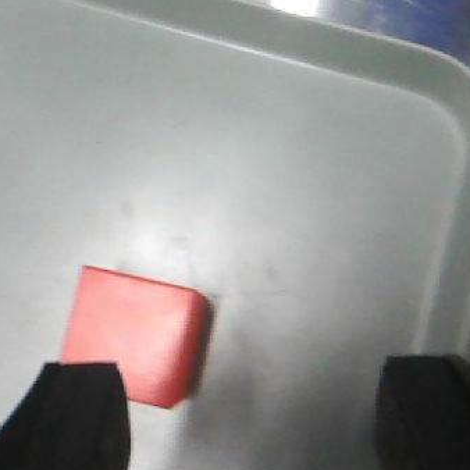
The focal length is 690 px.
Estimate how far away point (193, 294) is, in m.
0.195
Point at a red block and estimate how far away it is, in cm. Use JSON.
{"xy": [139, 324], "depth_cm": 19.3}
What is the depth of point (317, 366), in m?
0.228
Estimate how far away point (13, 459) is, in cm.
8.8
